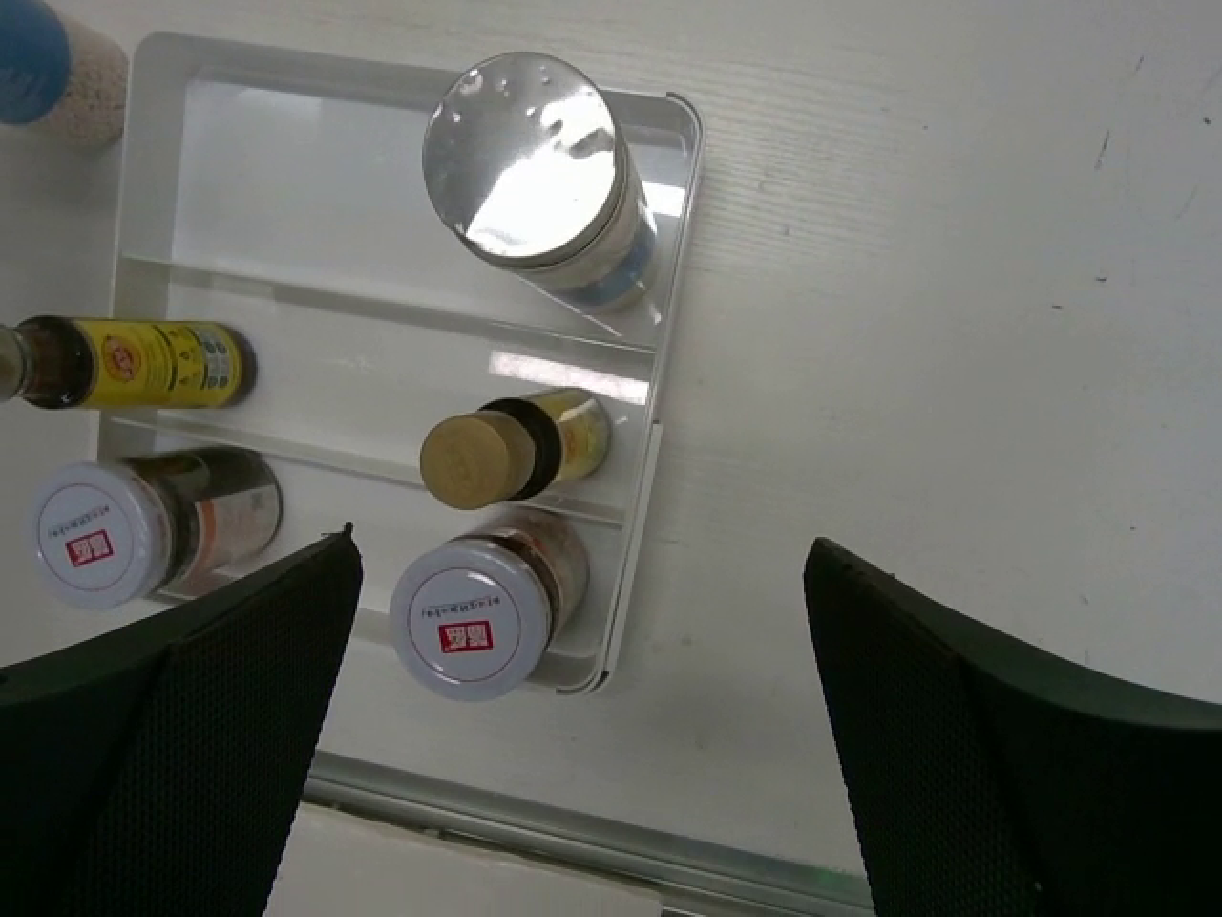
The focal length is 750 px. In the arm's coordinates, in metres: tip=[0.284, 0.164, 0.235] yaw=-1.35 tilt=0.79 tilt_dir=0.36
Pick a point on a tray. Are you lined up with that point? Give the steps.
Tray: pixel (287, 211)
Where the gripper would land if it went straight down: (655, 465)
Error right in the image ≈ -0.189 m
Error up in the image ≈ 0.122 m
Image right, in the arm's axes = (cos(yaw), sin(yaw)) = (cos(-1.35), sin(-1.35)) = (0.219, -0.976)
Image up, in the arm's axes = (-sin(yaw), cos(yaw)) = (0.976, 0.219)
Move = error right × image right + error up × image up = -0.189 × (0.219, -0.976) + 0.122 × (0.976, 0.219) = (0.078, 0.211) m
Goal = tip + move = (0.284, 0.164) + (0.078, 0.211) = (0.362, 0.375) m
Length of the move = √(0.078² + 0.211²) = 0.225 m
Lined up (within 0.02 m)? 0.225 ≥ 0.02, so no
